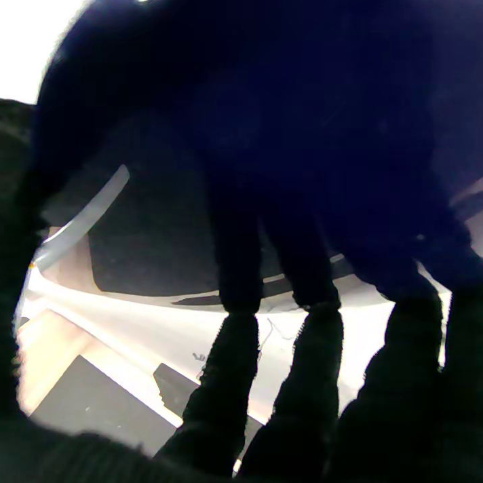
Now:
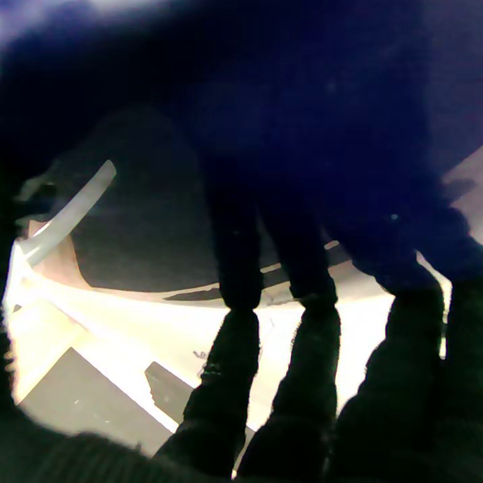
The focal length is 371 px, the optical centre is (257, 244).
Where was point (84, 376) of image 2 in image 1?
[94, 383]
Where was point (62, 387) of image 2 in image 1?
[72, 395]
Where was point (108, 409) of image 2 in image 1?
[119, 414]
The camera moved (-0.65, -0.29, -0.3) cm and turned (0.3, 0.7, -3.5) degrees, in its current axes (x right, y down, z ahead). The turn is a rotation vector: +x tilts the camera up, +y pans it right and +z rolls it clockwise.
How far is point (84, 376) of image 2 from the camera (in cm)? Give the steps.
Match in image 1: (94, 383)
Lens distortion: small
With the camera's turn undone = (94, 383) rotated by (-0.3, -0.7, 3.5) degrees = (80, 376)
Disparity in x = 80 - 84 = -4 px, too small to triangulate
Estimated depth: about 62.8 cm
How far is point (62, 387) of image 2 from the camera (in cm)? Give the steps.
Match in image 1: (72, 395)
Lens distortion: small
With the camera's turn undone = (72, 395) rotated by (-0.3, -0.7, 3.5) degrees = (57, 386)
Disparity in x = 57 - 62 = -5 px, too small to triangulate
Estimated depth: about 62.1 cm
